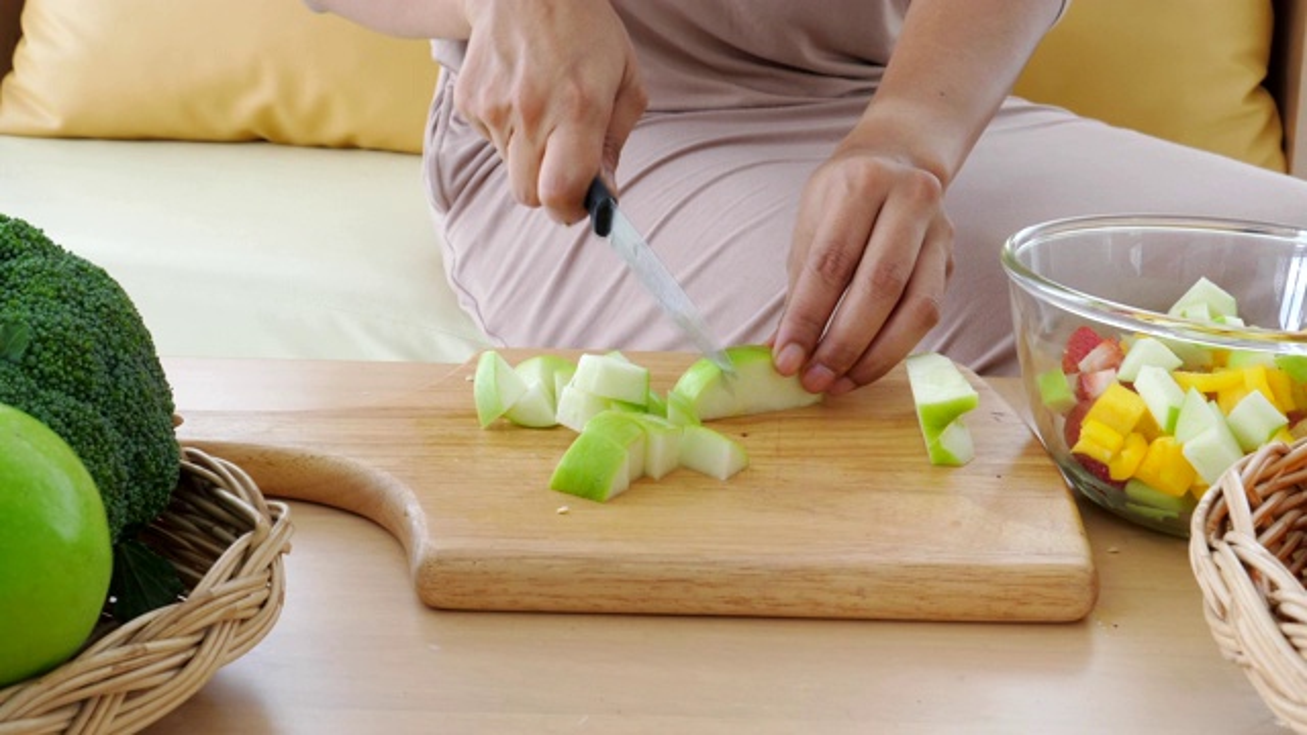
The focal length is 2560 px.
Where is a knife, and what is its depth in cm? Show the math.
Position in the image: (652, 272)
Edges: (589, 190), (732, 374)
Size in pixels = sqrt((732 - 589)**2 + (374 - 190)**2) = 233 px
True size ~ 10.9 cm
Distance from the camera = focal length * true size / size in pixels = 2560 * 10.9 / 233 = 119.8 cm
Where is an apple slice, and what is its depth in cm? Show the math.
Position in the image: (742, 386)
Edges: (672, 386), (819, 395)
Size in pixels = sqrt((819 - 672)**2 + (395 - 386)**2) = 147 px
True size ~ 6.9 cm
Distance from the camera = focal length * true size / size in pixels = 2560 * 6.9 / 147 = 120.2 cm
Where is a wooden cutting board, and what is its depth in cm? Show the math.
Position in the image: (685, 523)
Edges: (186, 442), (1085, 548)
Size in pixels = sqrt((1085 - 186)**2 + (548 - 442)**2) = 905 px
True size ~ 38.3 cm
Distance from the camera = focal length * true size / size in pixels = 2560 * 38.3 / 905 = 108.3 cm
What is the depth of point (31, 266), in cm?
94.7
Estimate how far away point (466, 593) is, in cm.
103.1
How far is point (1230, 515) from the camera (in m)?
0.952
